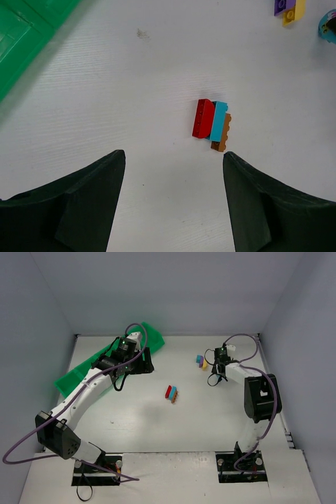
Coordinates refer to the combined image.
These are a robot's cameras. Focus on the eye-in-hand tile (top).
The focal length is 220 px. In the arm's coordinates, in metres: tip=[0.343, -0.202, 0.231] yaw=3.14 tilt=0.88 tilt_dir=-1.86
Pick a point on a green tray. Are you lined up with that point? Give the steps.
Green tray: pixel (23, 29)
Where the gripper would land if lowered straight down: (133, 134)
Gap right in the image: about -0.133 m
Gap up in the image: about 0.131 m
Image right, in the arm's axes = (cos(yaw), sin(yaw)) = (cos(3.14), sin(3.14)) = (-1.000, 0.002)
Image up, in the arm's axes = (-sin(yaw), cos(yaw)) = (-0.002, -1.000)
Move = gap right * image right + gap up * image up = -0.133 * (-1.000, 0.002) + 0.131 * (-0.002, -1.000) = (0.133, -0.131) m
New position = tip + move = (0.343, -0.202) + (0.133, -0.131) = (0.476, -0.333) m
Length of the move = sqrt(0.133^2 + (-0.131)^2) = 0.187 m
Lined up (within 0.02 m)? 0.187 >= 0.02, so no
